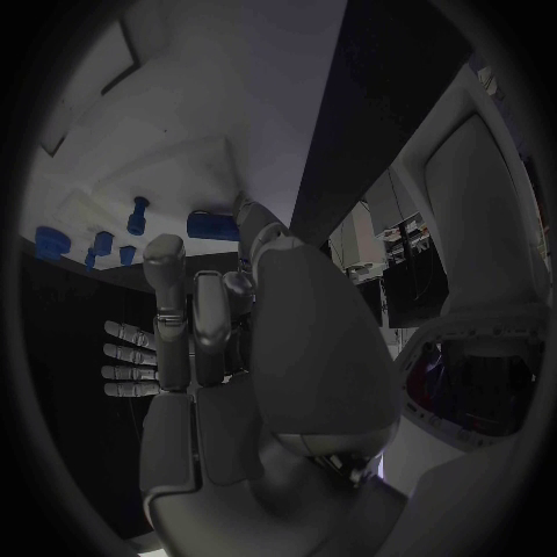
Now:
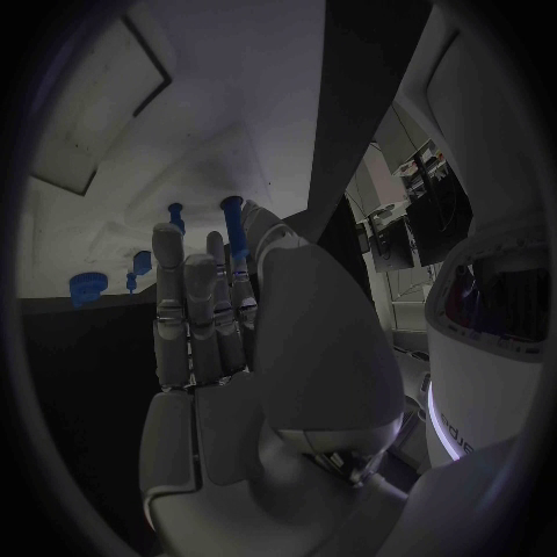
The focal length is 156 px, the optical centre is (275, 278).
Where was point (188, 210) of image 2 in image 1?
[153, 209]
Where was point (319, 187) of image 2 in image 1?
[299, 230]
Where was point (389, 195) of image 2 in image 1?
[369, 254]
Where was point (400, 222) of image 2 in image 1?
[376, 282]
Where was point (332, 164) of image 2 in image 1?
[316, 210]
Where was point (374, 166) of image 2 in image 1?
[359, 223]
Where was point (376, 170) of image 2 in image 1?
[362, 227]
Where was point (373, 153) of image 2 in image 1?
[361, 211]
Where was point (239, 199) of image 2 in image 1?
[207, 214]
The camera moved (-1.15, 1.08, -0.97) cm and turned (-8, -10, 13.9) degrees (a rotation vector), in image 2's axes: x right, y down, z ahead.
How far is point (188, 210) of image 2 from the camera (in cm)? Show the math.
Same point in image 1: (153, 209)
Lens distortion: too large to triangulate
Estimated depth ≈ 11.9 cm
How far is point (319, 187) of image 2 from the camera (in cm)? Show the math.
Same point in image 1: (299, 230)
Lens distortion: too large to triangulate
Estimated depth ≈ 18.9 cm
